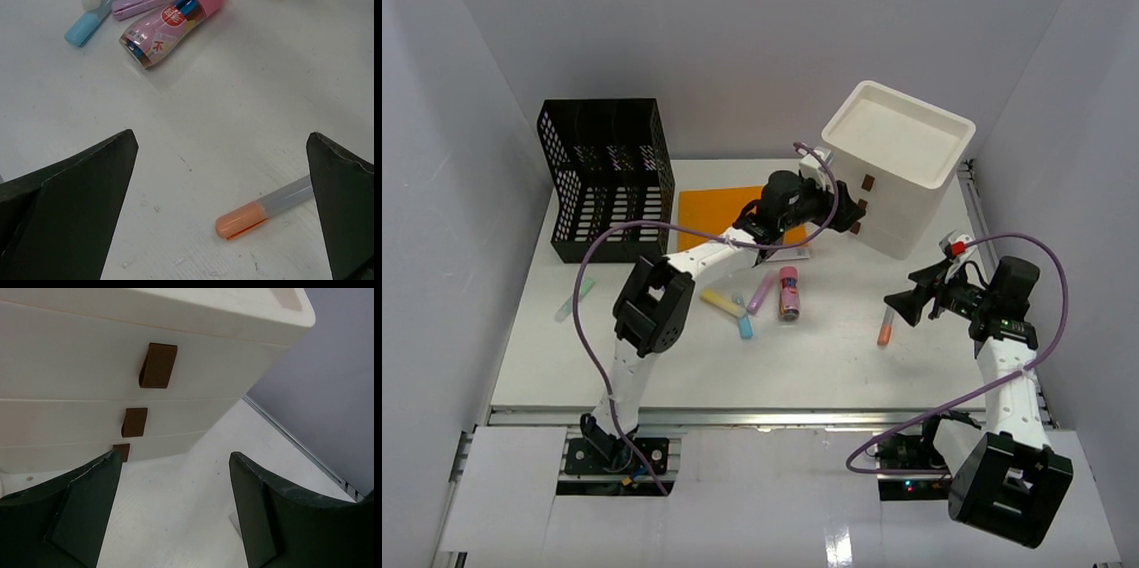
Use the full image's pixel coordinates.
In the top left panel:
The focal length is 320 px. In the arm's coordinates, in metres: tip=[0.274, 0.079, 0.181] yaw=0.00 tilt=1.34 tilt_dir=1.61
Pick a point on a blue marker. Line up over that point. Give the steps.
Blue marker: at (94, 24)
Where the gripper would land: (252, 199)
Offset right in the image ≈ -0.193 m
Offset up in the image ≈ 0.212 m
Image right, in the arm's axes = (cos(yaw), sin(yaw)) = (cos(0.00), sin(0.00)) = (1.000, 0.000)
Image up, in the arm's axes = (-sin(yaw), cos(yaw)) = (0.000, 1.000)
Move = offset right × image right + offset up × image up = -0.193 × (1.000, 0.000) + 0.212 × (0.000, 1.000) = (-0.193, 0.212) m
Goal = tip + move = (0.274, 0.079) + (-0.193, 0.212) = (0.081, 0.291) m
Distance to move = √((-0.193)² + 0.212²) = 0.287 m
Lined up already (within 0.02 m)? 0.287 ≥ 0.02, so no
